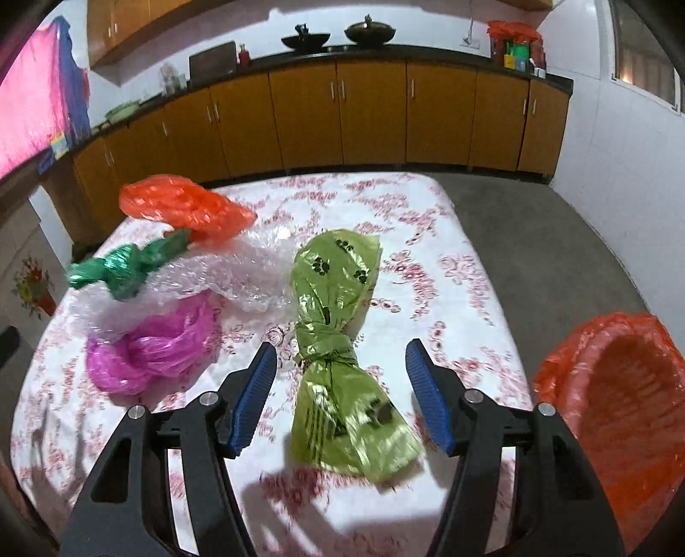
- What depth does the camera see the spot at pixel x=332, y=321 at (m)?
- approx. 0.156 m
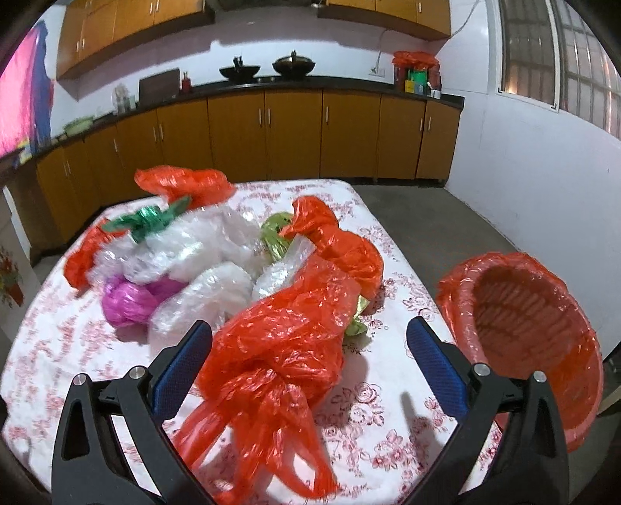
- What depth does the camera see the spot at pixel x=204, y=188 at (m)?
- approx. 0.212 m
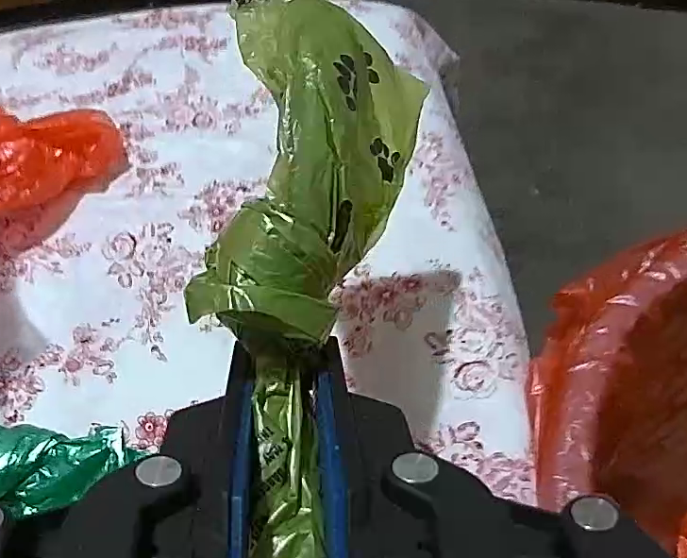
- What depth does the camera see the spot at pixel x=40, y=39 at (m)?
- approx. 0.407 m
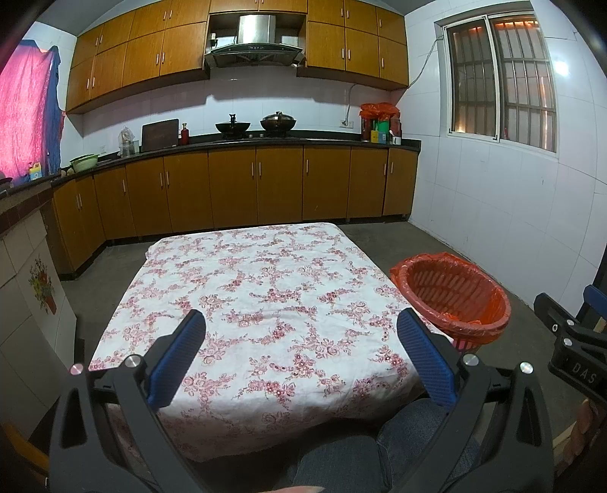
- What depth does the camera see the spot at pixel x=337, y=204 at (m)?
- approx. 2.026 m
